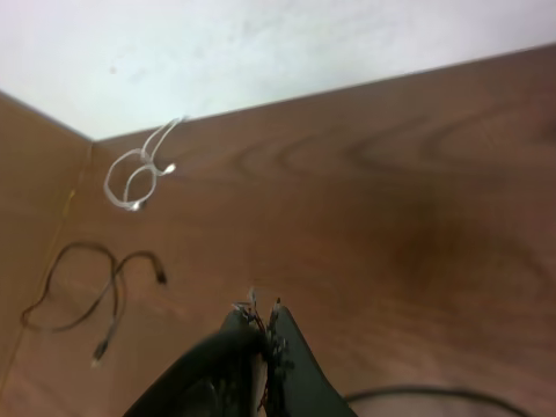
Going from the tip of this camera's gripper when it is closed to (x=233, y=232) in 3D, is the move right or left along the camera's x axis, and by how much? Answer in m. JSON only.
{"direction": "left", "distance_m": 0.059}

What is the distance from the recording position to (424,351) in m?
0.361

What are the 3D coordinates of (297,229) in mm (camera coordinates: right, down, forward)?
(24, 28, 487)

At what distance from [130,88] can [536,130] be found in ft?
1.930

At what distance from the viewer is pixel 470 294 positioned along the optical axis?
0.357 meters

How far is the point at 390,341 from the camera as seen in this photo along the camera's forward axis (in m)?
0.380

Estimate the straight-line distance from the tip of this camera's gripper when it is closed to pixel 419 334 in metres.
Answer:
0.320

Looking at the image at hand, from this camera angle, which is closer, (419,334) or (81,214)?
(419,334)

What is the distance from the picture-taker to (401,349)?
0.372 meters

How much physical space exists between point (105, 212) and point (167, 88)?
0.310m

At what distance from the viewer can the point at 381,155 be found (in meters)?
0.458

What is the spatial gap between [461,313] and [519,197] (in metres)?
0.121

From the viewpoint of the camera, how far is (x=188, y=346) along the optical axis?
0.516m

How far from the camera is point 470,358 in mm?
340

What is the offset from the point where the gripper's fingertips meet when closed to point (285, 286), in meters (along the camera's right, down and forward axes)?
(0.015, 0.062, 0.373)

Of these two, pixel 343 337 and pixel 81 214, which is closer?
pixel 343 337

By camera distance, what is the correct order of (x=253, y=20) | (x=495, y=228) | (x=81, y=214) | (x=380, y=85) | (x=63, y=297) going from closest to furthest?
1. (x=495, y=228)
2. (x=253, y=20)
3. (x=380, y=85)
4. (x=63, y=297)
5. (x=81, y=214)

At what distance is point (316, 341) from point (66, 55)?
575mm

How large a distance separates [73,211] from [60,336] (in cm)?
29.0

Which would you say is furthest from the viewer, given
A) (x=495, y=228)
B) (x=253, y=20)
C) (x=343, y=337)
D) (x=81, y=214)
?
(x=81, y=214)

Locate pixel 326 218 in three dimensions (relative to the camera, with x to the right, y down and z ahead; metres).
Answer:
(0.059, 0.012, 0.471)

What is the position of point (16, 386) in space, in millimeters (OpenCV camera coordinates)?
(-532, 363, 726)

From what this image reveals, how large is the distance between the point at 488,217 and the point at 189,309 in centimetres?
39.7

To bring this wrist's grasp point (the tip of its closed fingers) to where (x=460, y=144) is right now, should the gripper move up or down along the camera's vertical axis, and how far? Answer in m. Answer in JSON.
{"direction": "up", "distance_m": 0.103}

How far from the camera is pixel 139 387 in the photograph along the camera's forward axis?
54.0cm

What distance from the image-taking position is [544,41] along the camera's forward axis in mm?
394

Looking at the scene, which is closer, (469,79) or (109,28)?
(469,79)
